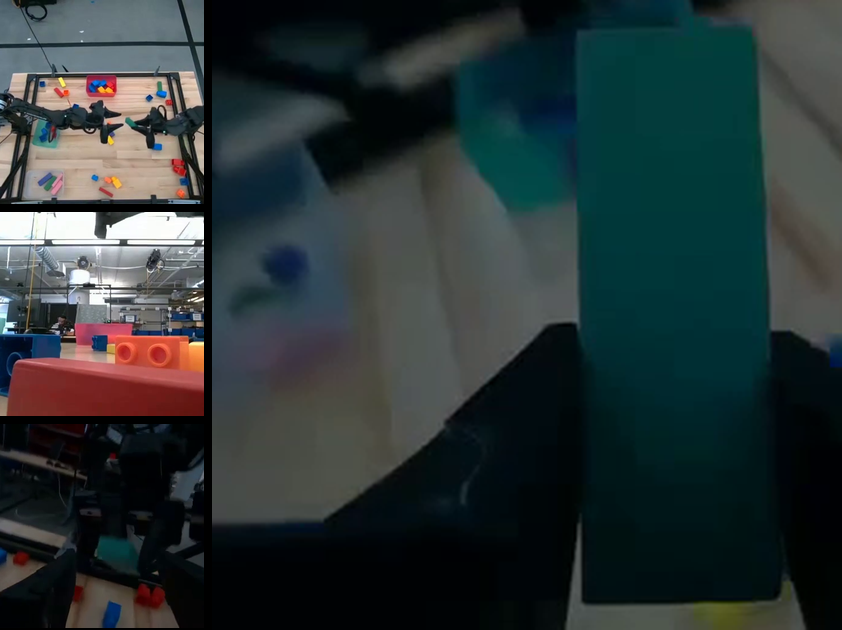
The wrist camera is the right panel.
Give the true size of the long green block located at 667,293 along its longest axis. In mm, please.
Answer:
70 millimeters
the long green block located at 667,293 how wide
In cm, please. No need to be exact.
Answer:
2 centimeters
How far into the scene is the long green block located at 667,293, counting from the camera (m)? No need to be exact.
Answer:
0.10 meters
